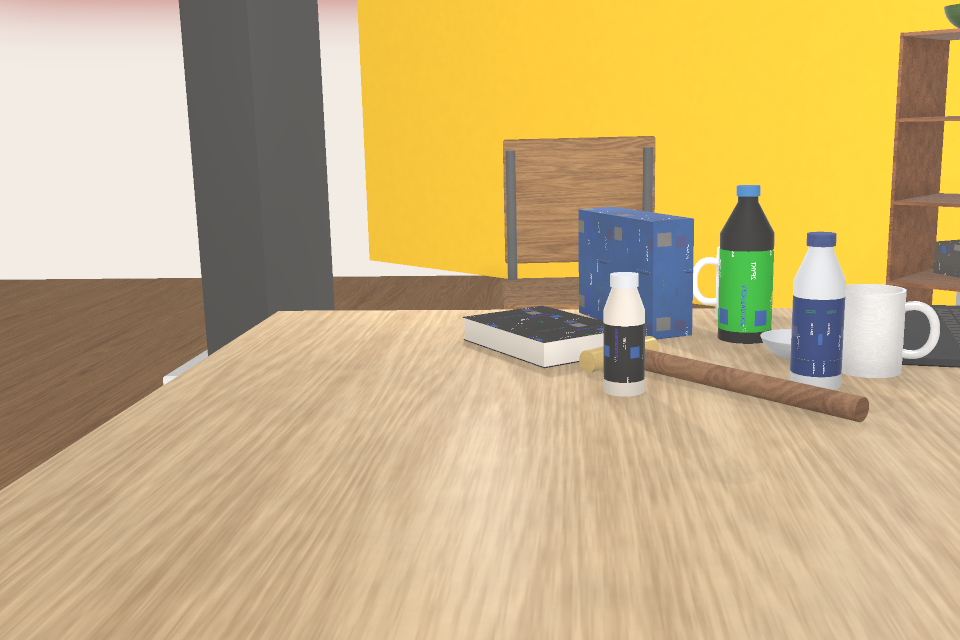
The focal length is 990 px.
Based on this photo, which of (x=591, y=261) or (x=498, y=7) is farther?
(x=498, y=7)

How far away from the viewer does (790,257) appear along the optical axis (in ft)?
14.412

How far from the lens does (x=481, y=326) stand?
130.3 cm

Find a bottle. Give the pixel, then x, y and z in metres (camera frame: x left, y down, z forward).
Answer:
(818, 315), at (-0.358, -0.005, 1.044)

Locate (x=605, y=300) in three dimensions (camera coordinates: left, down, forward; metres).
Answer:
(-0.182, -0.028, 1.428)

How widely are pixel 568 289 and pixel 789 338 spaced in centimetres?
138.4

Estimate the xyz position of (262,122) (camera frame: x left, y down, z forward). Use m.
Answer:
(0.490, -0.445, 2.221)

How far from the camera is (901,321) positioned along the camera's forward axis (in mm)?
1099

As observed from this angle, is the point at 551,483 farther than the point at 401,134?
No

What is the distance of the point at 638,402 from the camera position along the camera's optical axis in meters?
1.034

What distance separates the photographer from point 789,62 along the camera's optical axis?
4.251m

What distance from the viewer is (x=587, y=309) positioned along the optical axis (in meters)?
1.483

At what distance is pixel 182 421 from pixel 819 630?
669mm

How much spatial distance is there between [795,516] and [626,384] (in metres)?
0.339

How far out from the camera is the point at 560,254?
2.783 meters

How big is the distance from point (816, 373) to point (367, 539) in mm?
569

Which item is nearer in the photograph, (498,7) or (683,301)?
(683,301)

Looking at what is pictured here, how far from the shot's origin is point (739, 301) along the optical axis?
4.180 ft
